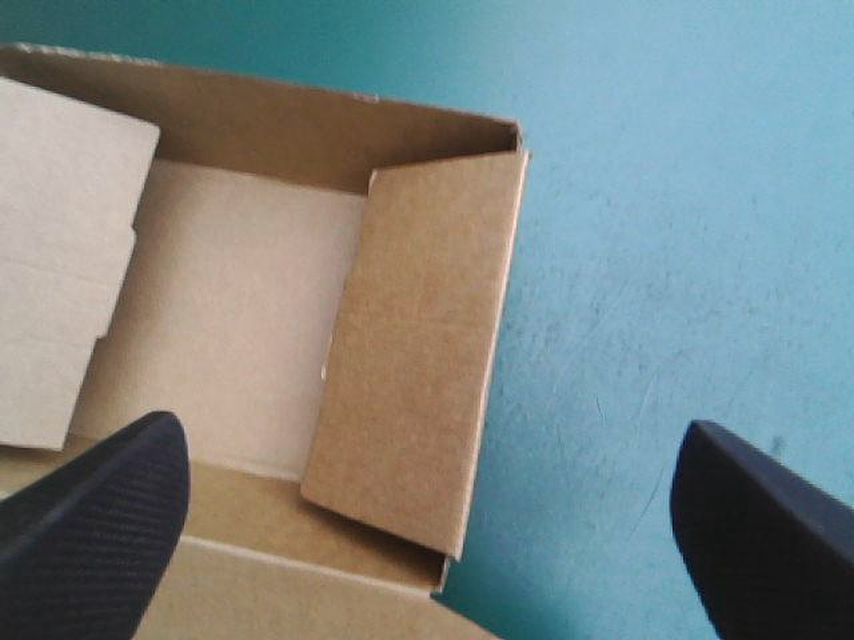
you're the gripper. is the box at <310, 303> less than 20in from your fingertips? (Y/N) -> Y
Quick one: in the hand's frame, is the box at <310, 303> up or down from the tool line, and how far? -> down 2.9in
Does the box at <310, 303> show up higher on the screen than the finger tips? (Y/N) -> Y
